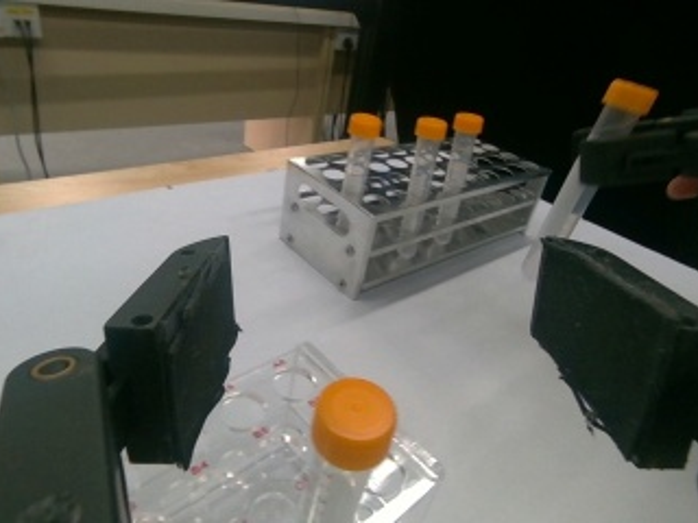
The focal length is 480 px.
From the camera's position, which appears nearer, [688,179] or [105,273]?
[688,179]

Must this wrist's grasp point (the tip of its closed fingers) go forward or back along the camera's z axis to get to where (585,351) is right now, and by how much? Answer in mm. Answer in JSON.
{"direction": "back", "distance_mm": 22}

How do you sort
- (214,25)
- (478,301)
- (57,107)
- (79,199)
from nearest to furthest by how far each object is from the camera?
(478,301), (79,199), (57,107), (214,25)

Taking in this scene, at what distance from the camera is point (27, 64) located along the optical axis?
4.173 ft

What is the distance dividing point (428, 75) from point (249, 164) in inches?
41.92

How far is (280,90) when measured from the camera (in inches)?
69.29

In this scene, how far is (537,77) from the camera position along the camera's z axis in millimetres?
1154

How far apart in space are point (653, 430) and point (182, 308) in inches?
2.99

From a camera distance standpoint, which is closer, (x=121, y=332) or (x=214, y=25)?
(x=121, y=332)

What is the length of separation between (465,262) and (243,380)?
11.49 inches

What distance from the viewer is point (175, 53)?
58.65 inches

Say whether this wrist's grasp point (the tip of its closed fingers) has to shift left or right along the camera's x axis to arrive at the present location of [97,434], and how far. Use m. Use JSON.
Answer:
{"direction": "left", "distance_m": 0.035}

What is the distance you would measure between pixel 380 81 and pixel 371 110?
3.74 inches

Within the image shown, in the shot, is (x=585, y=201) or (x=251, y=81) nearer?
(x=585, y=201)

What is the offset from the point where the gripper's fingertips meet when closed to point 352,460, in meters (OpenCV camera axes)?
(-0.006, 0.046, 0.001)

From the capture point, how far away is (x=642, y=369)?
0.075 meters

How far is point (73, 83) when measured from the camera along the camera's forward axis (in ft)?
4.469

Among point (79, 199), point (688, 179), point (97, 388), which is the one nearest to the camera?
point (97, 388)

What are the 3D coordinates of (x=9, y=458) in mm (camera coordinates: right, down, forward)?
(-36, 21, 48)

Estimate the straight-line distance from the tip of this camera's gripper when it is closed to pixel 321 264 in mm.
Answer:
268

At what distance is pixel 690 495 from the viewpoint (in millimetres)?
259

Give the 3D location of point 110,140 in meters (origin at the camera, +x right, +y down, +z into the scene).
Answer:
(-1.169, -0.592, 2.272)

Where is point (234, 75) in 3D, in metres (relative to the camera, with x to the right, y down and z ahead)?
(-0.400, -0.651, 1.637)

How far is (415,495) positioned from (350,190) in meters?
0.229

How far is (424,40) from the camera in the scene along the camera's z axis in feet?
4.800

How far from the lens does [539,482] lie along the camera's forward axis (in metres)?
0.251

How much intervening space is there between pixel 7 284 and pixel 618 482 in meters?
0.393
